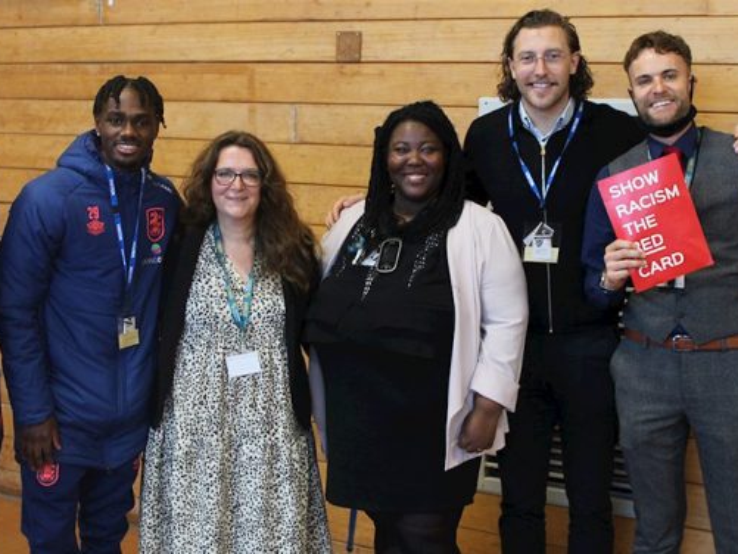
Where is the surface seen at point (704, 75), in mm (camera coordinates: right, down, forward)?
(1008, -604, 2771)

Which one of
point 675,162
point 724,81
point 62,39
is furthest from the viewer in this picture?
point 62,39

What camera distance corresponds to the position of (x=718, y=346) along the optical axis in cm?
223

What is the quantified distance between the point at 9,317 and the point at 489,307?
121 cm

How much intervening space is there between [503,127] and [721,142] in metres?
0.56

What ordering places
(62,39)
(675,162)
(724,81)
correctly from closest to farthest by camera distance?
(675,162) → (724,81) → (62,39)

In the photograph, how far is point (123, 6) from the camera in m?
3.53

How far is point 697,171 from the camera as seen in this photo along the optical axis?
7.42ft

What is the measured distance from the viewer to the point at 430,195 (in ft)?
7.53

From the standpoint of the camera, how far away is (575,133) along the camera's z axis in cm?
244

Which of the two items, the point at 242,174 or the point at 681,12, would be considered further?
the point at 681,12

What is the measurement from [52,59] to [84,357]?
1.80 meters

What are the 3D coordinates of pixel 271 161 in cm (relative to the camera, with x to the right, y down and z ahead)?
(-26, -30, 240)

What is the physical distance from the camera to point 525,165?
2438 millimetres

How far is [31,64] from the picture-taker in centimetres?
371

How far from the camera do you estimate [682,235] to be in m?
2.20

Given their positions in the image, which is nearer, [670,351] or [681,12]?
[670,351]

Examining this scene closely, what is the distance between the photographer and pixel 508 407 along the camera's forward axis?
2.23 meters

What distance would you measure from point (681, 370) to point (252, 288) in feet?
3.55

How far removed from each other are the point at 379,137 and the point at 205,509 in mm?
1055

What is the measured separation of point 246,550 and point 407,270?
856mm

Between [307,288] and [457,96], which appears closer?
[307,288]

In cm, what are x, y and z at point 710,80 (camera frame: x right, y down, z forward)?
(102, -59, 276)
